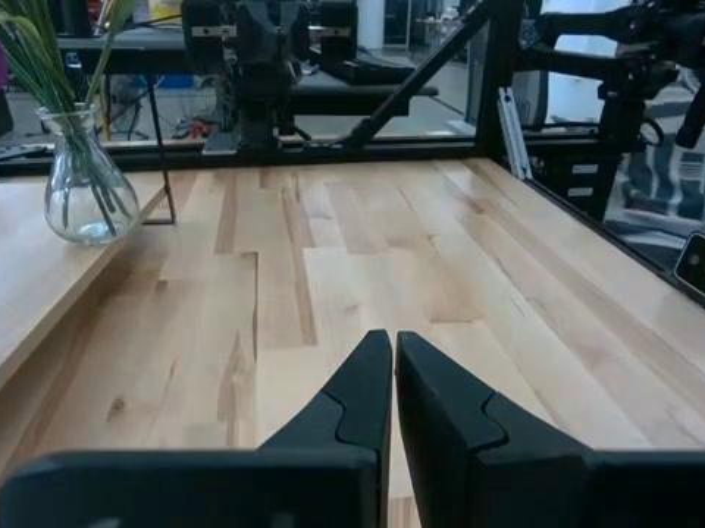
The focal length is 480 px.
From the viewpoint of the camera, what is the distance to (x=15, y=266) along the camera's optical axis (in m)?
0.39

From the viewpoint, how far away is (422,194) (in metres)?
0.65

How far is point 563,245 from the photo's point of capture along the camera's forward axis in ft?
1.69

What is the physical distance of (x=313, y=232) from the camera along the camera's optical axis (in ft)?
1.80

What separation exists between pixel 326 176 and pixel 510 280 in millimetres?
350

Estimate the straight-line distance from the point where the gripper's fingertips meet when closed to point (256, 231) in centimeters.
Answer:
46.1

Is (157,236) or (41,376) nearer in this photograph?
(41,376)

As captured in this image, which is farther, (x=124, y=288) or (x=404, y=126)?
(x=404, y=126)

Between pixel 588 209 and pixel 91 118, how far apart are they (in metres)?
0.87

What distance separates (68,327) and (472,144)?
67.3 cm

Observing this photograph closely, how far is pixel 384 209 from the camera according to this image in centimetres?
60.5

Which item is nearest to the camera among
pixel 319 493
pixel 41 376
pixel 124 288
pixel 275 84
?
pixel 319 493

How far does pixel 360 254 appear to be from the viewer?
19.80 inches

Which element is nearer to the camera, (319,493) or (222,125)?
(319,493)

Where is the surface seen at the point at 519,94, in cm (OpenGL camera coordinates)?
(28.8, 29.3, -82.2)

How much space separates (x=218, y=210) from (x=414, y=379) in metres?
0.56

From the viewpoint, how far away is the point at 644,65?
809 millimetres

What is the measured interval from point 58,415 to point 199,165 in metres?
0.52

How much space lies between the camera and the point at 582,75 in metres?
0.89

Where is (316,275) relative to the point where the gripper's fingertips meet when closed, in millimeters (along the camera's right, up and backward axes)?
(-45, 9, -357)

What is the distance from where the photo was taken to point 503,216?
586mm

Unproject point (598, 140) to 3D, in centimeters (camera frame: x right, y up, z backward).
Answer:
(45.1, 22.7, -87.0)

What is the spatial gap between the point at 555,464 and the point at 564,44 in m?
1.14

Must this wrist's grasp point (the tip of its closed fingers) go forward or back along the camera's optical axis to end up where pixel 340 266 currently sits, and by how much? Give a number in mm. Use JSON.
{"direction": "forward", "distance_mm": 371}

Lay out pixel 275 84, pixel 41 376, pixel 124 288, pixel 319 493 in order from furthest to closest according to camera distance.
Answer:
pixel 275 84, pixel 124 288, pixel 41 376, pixel 319 493

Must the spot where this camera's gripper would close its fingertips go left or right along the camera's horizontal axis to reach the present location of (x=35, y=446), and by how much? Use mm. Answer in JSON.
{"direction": "left", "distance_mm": 190}

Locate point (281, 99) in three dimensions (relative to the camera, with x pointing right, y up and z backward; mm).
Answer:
(-106, 244, -705)
